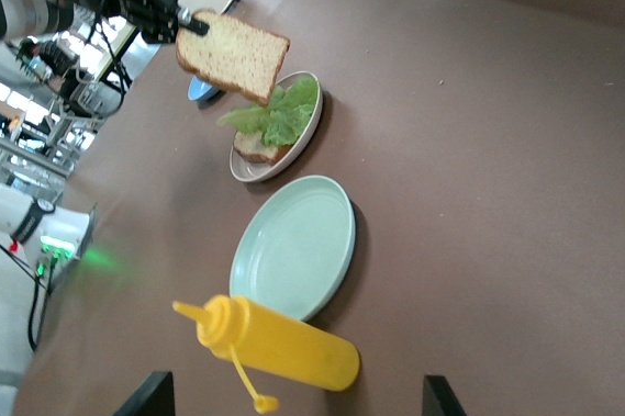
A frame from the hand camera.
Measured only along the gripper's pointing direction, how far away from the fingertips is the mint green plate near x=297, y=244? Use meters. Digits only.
0.357
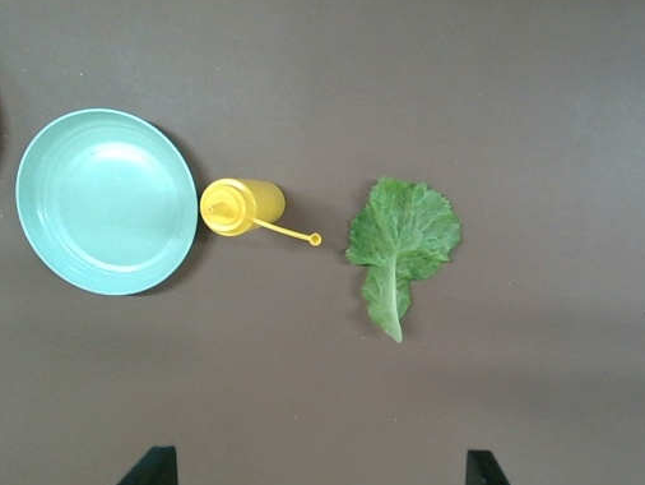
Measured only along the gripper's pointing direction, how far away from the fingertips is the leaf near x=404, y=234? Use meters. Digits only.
0.376
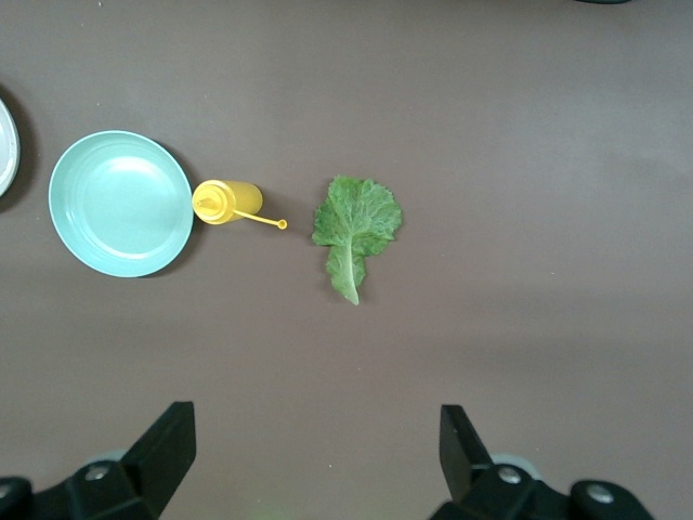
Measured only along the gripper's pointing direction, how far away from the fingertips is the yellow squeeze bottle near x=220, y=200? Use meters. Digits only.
0.287
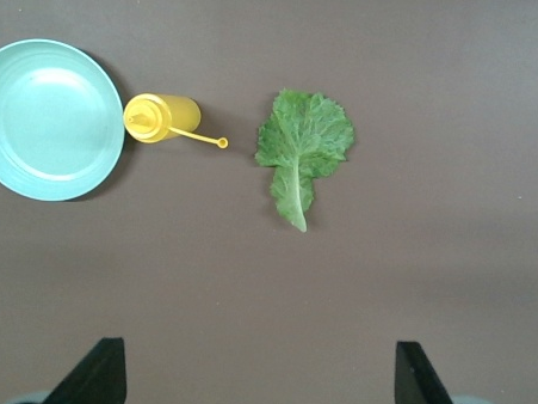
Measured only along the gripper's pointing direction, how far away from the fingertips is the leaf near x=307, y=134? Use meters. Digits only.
0.420
